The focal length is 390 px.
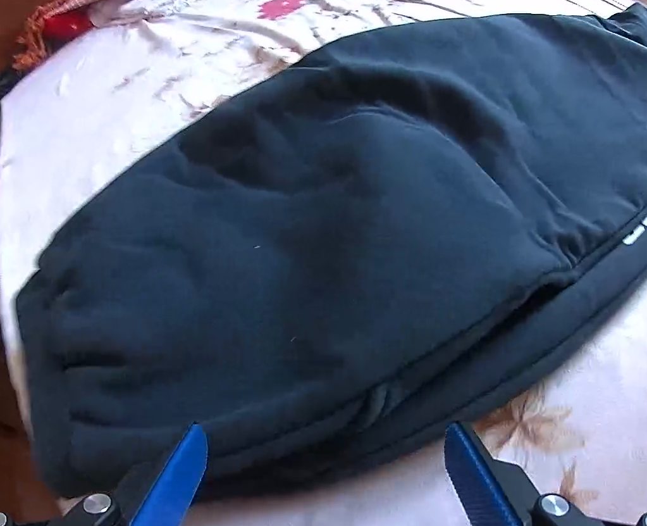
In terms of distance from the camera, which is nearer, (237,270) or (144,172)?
(237,270)

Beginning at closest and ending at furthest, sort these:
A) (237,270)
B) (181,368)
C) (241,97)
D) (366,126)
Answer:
(181,368) < (237,270) < (366,126) < (241,97)

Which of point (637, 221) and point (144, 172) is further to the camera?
point (144, 172)

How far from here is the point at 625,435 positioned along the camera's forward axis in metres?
0.113

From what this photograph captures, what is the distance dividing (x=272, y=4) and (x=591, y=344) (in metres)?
0.520

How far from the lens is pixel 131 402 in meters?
0.128

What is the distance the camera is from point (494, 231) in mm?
150

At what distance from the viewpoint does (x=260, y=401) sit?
0.125 metres

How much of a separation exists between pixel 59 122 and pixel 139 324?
44.3 cm

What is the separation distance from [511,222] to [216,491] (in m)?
0.163

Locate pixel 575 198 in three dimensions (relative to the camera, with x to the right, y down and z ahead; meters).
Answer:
(0.128, -0.039, 0.168)

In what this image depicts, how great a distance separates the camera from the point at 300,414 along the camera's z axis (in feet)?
0.392

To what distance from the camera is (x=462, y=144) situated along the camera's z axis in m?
0.187

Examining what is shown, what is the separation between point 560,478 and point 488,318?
72mm

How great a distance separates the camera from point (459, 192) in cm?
16.4

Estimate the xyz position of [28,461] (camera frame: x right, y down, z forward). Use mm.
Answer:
(-744, 452, 661)

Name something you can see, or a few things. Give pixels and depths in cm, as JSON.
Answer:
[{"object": "white floral sheet", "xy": [640, 473], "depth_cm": 10.2}]

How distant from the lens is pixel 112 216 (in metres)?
0.187
